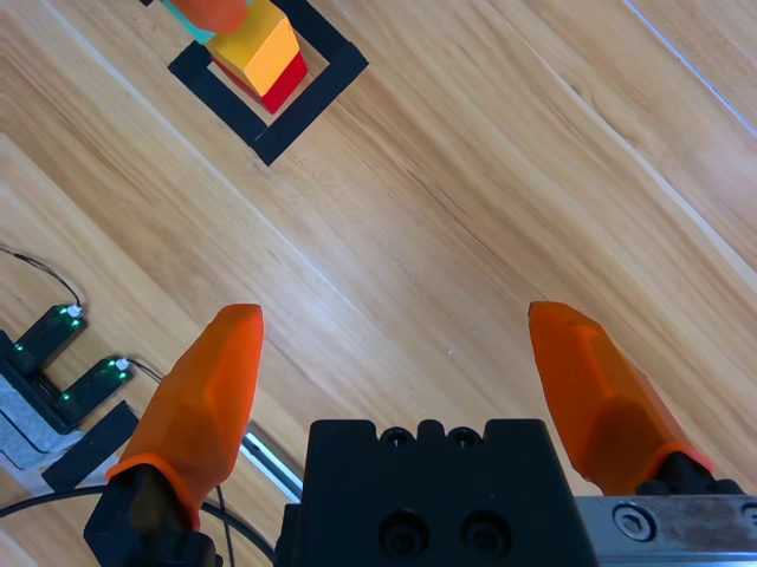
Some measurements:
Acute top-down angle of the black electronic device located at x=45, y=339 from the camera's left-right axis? About 42°.
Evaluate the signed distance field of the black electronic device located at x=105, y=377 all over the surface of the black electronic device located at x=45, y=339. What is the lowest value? About 2 cm.
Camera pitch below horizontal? About 87°.
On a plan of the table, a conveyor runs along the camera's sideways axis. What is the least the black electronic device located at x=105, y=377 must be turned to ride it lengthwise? About 40°.
